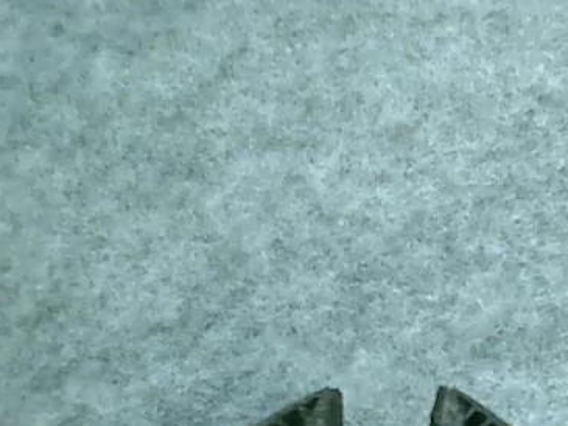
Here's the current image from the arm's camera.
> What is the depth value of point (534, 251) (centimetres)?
14.9 cm.
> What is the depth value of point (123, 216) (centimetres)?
16.2 cm.
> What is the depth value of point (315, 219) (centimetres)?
15.6 cm.
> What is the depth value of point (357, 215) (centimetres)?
15.6 cm.
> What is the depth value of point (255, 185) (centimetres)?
16.1 cm.
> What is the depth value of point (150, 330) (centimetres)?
15.2 cm.
